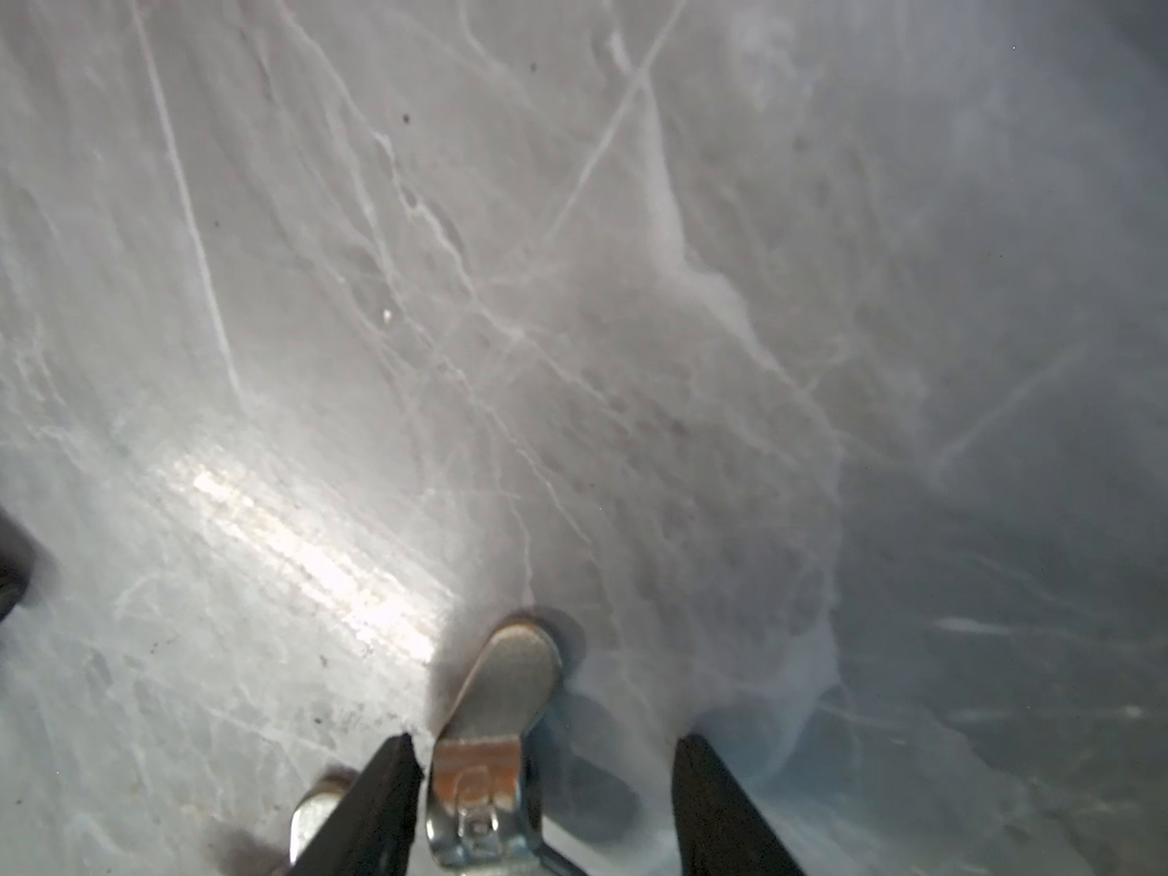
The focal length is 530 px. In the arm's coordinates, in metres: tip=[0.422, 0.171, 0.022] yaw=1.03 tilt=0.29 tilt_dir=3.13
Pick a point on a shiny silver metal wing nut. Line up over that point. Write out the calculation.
Shiny silver metal wing nut: at (484, 797)
Going straight down, the gripper lands at: (538, 764)
Error right in the image ≈ -0.008 m
Error up in the image ≈ -0.001 m
Image right, in the arm's axes = (cos(yaw), sin(yaw)) = (cos(1.03), sin(1.03)) = (0.515, 0.857)
Image up, in the arm's axes = (-sin(yaw), cos(yaw)) = (-0.857, 0.515)
Move = error right · image right + error up · image up = -0.008 · (0.515, 0.857) + (-0.001) · (-0.857, 0.515) = (-0.003, -0.007) m
Target = tip + move = (0.422, 0.171) + (-0.003, -0.007) = (0.419, 0.164) m
Distance to move = √((-0.003)² + (-0.007)²) = 0.008 m
Already lined up (within 0.02 m)? 0.008 < 0.02, so yes
